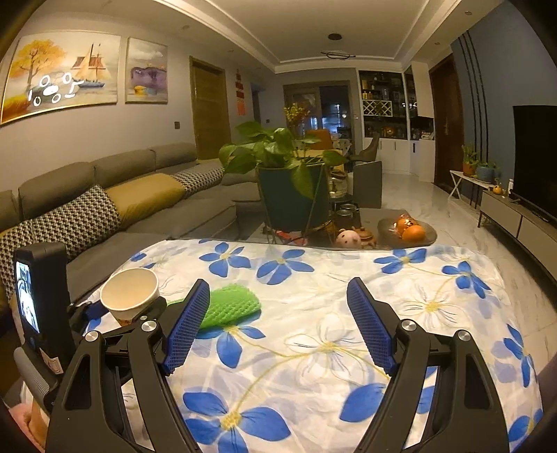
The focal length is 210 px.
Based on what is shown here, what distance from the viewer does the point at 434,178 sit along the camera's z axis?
3.221m

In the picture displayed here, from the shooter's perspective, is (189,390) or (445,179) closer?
(189,390)

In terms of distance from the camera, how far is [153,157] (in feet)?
5.220

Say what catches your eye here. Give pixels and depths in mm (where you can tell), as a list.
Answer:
- green foam net (232, 305)
- potted plant (279, 163): 435 mm
- tablecloth (325, 299): 277 mm

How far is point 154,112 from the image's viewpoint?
169.7cm

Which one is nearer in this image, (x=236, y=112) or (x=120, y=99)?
(x=120, y=99)

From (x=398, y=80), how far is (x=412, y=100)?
1.982 feet

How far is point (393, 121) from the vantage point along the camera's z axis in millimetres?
3678

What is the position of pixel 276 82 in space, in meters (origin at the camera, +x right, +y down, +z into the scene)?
(-0.039, -3.379, 4.170)

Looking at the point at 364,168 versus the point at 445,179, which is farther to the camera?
the point at 445,179

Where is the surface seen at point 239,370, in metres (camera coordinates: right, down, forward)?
(-0.039, 0.145, 0.184)

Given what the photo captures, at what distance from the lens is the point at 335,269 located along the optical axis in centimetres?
33.8

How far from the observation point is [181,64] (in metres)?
1.855

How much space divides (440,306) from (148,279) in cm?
34.1

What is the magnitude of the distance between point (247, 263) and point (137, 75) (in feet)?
7.295

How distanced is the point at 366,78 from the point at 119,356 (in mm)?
5141

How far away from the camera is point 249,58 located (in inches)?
113.46

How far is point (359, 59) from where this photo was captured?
326.7 cm
